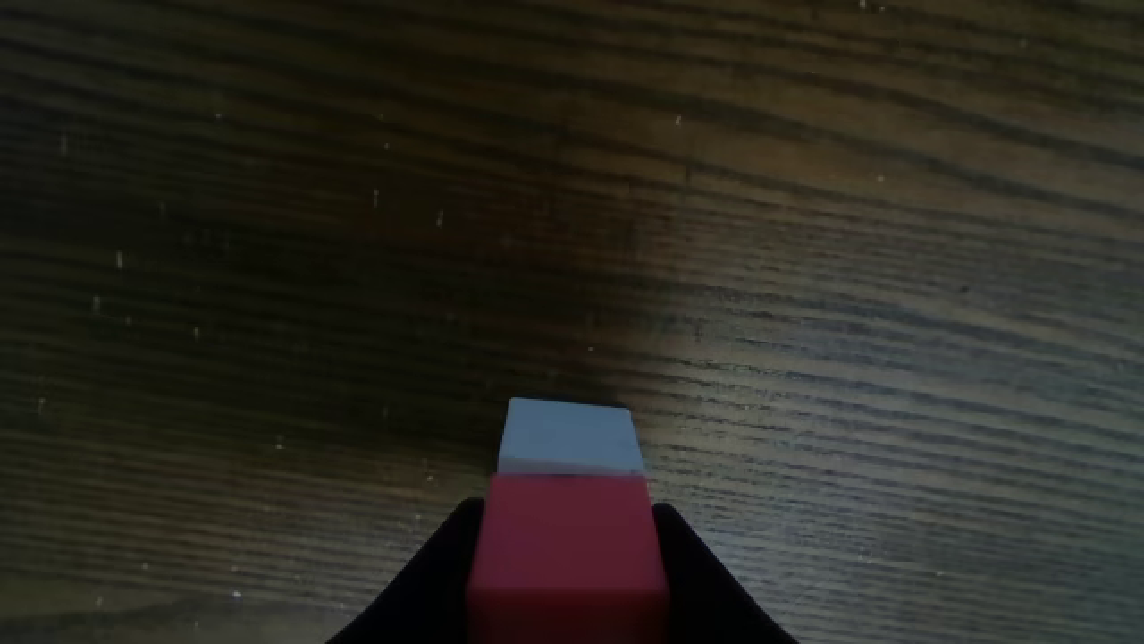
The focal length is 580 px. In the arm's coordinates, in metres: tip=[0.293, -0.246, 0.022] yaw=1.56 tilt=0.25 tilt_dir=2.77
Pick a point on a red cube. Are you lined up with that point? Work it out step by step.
Red cube: at (565, 578)
Spot straight below the gripper: (560, 538)
Gap right in the image ≈ 0.000 m
Gap up in the image ≈ 0.008 m, after correcting for the viewing angle (in raw pixels, the point is below the landing spot)
Image right, in the arm's axes = (cos(yaw), sin(yaw)) = (cos(1.56), sin(1.56)) = (0.011, 1.000)
Image up, in the arm's axes = (-sin(yaw), cos(yaw)) = (-1.000, 0.011)
Move = gap right * image right + gap up * image up = 0.000 * (0.011, 1.000) + 0.008 * (-1.000, 0.011) = (-0.008, 0.000) m
Goal = tip + move = (0.293, -0.246) + (-0.008, 0.000) = (0.285, -0.246) m
Length of the move = sqrt((-0.008)^2 + 0.000^2) = 0.008 m
Lined up (within 0.02 m)? 0.008 < 0.02, so yes
